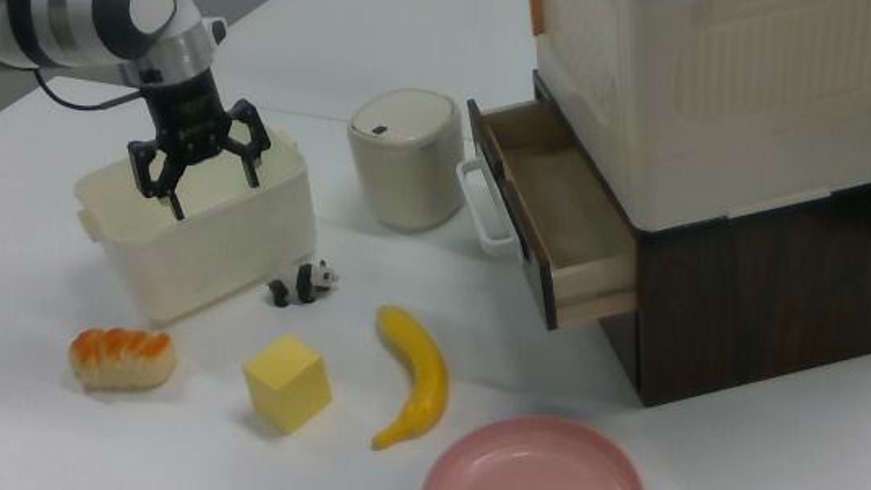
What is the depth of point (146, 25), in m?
0.91
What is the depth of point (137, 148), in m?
1.05
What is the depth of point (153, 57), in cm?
98.8
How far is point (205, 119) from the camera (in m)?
1.04
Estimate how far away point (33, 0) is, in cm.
88.3
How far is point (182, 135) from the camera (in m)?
1.06
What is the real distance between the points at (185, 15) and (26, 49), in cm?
15.9
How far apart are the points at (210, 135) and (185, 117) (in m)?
0.05
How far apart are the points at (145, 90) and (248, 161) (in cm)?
14.5
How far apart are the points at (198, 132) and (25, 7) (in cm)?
24.0
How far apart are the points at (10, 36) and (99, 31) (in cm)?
9.3
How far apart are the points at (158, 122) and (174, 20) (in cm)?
12.0
